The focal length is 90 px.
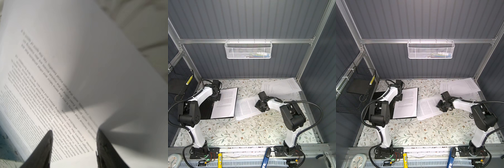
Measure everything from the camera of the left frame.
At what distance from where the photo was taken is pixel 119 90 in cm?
7.7

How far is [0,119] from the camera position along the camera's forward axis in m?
0.198

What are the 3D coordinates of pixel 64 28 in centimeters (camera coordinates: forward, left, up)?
(7.7, 1.6, 4.4)

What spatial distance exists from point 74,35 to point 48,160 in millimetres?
98

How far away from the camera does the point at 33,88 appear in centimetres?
11.8

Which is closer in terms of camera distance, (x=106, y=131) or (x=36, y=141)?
(x=106, y=131)

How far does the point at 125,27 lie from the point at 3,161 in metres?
0.486

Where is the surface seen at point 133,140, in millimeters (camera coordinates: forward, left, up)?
(87, -42, -45)

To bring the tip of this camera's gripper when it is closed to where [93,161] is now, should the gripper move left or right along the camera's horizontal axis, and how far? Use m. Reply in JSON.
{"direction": "right", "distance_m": 0.021}

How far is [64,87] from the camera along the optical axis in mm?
98

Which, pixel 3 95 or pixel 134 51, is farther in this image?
pixel 3 95

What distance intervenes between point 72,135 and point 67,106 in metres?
0.038

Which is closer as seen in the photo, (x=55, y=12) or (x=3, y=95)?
(x=55, y=12)

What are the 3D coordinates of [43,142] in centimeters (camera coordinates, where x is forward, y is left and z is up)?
(7.2, 3.2, -4.3)

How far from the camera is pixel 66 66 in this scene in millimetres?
88

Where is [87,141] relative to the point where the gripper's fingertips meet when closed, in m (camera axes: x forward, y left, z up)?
(0.016, -0.013, -0.014)

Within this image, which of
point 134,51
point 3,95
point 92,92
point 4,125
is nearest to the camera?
point 134,51

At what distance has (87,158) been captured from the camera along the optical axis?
0.120 m

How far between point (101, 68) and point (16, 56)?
0.353 feet

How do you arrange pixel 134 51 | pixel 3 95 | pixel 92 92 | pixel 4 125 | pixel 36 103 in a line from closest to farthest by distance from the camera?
pixel 134 51, pixel 92 92, pixel 36 103, pixel 3 95, pixel 4 125

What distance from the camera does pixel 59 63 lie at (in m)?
0.090

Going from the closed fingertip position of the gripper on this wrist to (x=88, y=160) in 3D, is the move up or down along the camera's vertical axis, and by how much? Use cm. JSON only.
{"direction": "down", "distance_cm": 4.1}

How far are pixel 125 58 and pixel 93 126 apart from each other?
6.9 centimetres

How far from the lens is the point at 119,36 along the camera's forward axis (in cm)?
6.5

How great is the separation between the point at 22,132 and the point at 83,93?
0.528ft

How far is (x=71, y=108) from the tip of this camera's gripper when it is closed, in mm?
25

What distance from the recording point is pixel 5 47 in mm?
114
